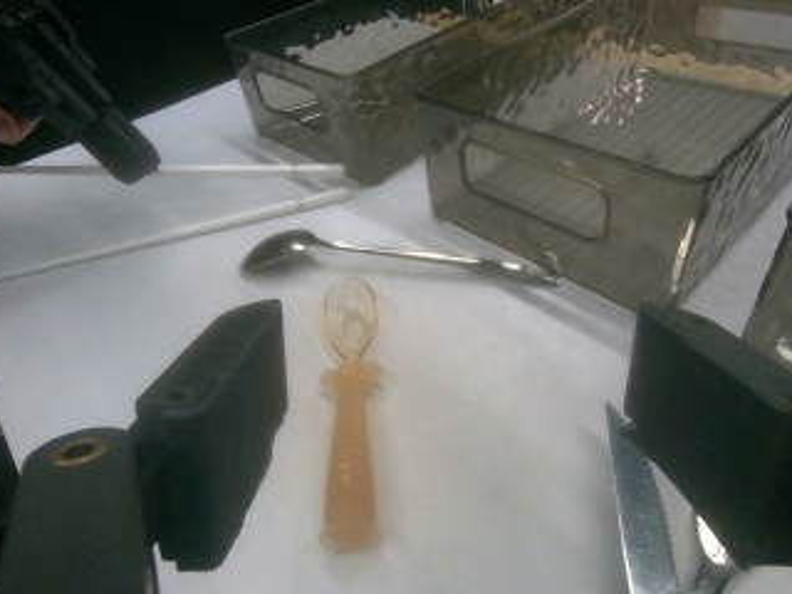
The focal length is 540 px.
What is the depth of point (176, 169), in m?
0.409
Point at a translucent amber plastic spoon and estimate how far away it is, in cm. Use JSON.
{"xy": [352, 313], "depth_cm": 27.7}
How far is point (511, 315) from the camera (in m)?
0.263
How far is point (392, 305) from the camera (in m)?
0.278
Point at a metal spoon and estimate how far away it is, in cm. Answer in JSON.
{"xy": [283, 246], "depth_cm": 32.0}
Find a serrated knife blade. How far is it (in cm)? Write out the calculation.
Location: (639, 503)
Endpoints: (618, 503), (659, 495)
Size in the image = √((659 - 618)² + (503 - 495)²) = 42 px
Physical size ≈ 1.4 cm
Distance from the camera = focal length × physical size / size in the image = 540 × 1.4 / 42 = 18.0 cm
